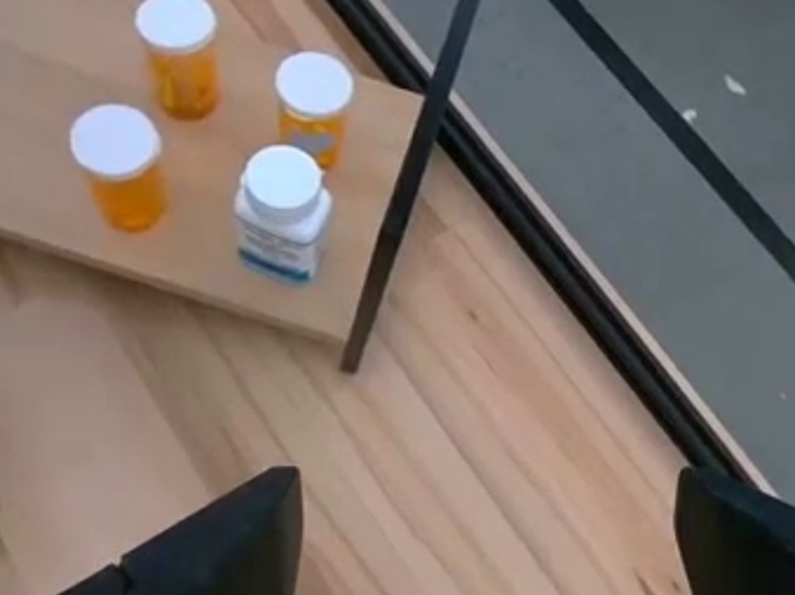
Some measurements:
### If a zoomed-in crop is centered on the white cap located at x=116, y=137 and I want it on the white bottle located at x=282, y=204 instead, which way do I slide the crop, left or right?
Right

### A hand sweeping in sideways from the left side of the frame would come level with which one first, the white bottle located at x=282, y=204 or the white cap located at x=116, y=137?
The white cap

